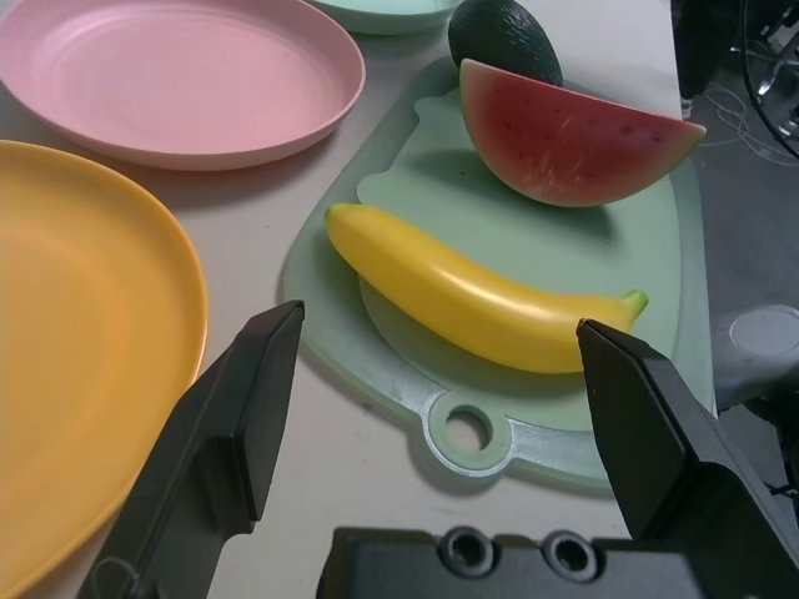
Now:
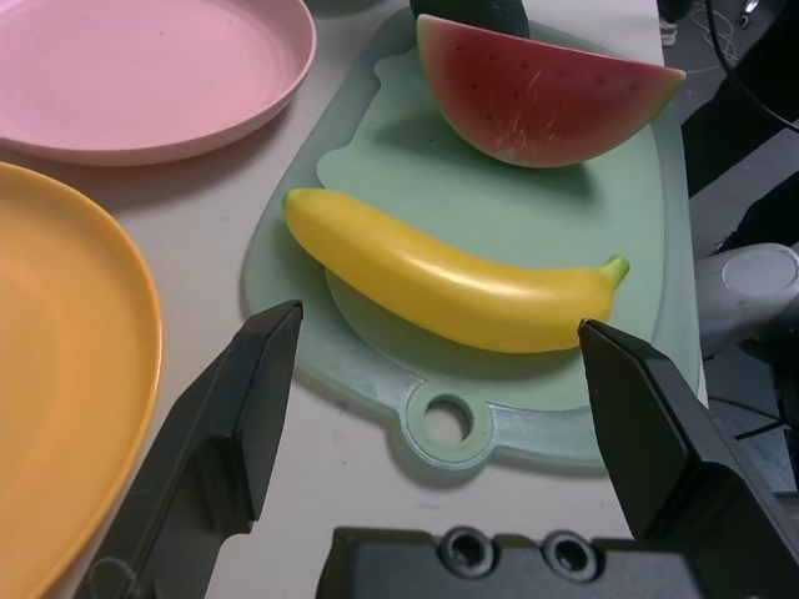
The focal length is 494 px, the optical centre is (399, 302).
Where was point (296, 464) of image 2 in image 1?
[320, 457]
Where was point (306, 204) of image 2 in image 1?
[348, 216]
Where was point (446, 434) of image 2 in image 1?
[465, 443]
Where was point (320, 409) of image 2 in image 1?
[346, 408]
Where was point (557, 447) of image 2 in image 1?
[572, 465]
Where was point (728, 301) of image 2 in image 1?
[739, 358]
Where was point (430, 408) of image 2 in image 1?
[451, 417]
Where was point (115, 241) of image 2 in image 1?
[169, 234]
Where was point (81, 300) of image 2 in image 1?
[132, 285]
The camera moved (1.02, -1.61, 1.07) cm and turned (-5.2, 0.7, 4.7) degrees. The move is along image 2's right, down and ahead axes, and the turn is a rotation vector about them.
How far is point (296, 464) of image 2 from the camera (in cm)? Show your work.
In image 1: (320, 457)
Lens distortion: small
Corrected for the turn = (320, 457) rotated by (5.2, -0.7, -4.7) degrees = (327, 415)
Parallax in y = 415 - 464 = -49 px
Pixels from centre = 415 - 302 = 113 px
Depth = (focal length · move down - pixels from centre · move ahead) / parallax = (494 · (-1.61) - 113 · 1.07) / (-49) = (-795.34 - 120.91) / (-49) = -916.25 / (-49) = 18.7 cm
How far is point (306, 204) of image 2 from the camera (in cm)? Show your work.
In image 1: (348, 216)
Lens distortion: small
Corrected for the turn = (348, 216) rotated by (5.2, -0.7, -4.7) degrees = (332, 174)
Parallax in y = 174 - 204 = -30 px
Pixels from centre = 174 - 302 = -128 px
Depth = (focal length · move down - pixels from centre · move ahead) / parallax = (494 · (-1.61) - (-128) · 1.07) / (-30) = (-795.34 - (-136.96)) / (-30) = -658.38 / (-30) = 21.9 cm
